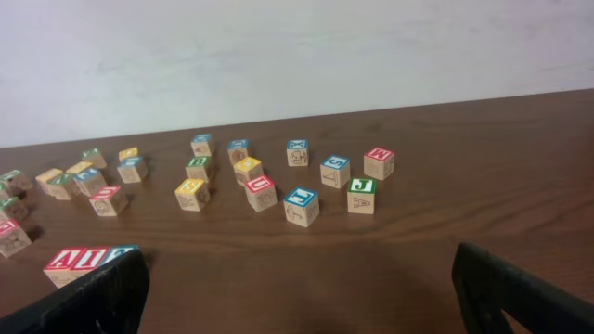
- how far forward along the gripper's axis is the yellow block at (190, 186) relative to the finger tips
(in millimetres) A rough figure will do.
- 273 mm
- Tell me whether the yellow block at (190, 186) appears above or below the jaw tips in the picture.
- above
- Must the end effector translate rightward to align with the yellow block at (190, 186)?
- no
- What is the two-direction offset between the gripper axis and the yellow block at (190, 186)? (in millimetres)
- 136 mm to the left, 116 mm down
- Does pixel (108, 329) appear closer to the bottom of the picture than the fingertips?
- yes
